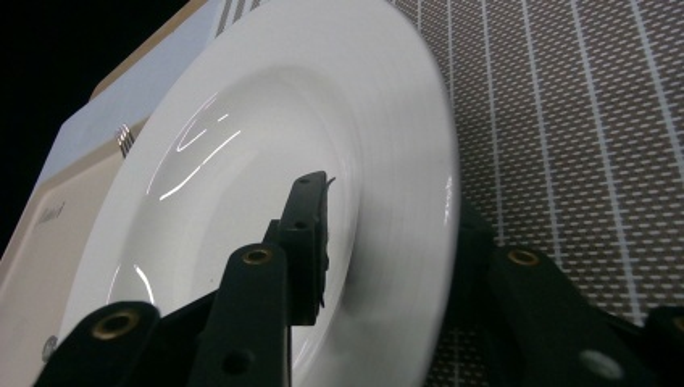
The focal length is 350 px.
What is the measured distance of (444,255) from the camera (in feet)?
0.218

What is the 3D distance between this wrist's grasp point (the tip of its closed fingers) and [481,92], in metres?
0.055

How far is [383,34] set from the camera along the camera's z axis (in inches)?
4.00

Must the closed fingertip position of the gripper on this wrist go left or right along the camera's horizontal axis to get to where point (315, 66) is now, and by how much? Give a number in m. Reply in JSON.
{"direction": "left", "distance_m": 0.018}

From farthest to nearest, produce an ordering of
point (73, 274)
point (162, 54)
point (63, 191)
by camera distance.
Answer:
point (63, 191)
point (162, 54)
point (73, 274)

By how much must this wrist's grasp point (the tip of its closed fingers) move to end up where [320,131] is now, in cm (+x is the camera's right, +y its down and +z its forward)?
(-1.7, -3.1, 2.7)

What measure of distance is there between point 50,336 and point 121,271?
0.563ft

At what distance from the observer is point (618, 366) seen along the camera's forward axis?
46 mm

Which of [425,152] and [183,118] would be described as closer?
[425,152]

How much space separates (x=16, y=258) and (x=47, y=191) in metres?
0.092

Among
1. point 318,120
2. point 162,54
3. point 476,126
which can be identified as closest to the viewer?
point 476,126

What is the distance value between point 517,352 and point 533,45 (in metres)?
0.097

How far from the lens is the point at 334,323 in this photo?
80mm

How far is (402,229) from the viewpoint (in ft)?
0.258

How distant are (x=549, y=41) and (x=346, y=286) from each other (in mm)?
98

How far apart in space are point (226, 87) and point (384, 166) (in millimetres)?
117

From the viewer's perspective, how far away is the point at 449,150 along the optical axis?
74 millimetres

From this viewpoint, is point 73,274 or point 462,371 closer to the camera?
point 462,371

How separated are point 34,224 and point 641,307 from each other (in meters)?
0.602

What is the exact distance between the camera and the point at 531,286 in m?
0.061

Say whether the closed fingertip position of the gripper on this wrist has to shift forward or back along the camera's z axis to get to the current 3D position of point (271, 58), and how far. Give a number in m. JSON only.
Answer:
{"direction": "forward", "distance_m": 0.038}

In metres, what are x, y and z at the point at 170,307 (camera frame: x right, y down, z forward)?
(-0.082, 0.055, 0.167)

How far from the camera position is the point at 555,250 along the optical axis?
88 millimetres

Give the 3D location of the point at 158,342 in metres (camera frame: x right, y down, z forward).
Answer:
(-0.030, 0.024, 0.057)

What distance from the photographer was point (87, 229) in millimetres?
312

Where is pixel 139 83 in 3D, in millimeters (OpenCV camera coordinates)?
(-227, -124, 391)

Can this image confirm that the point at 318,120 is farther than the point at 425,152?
Yes
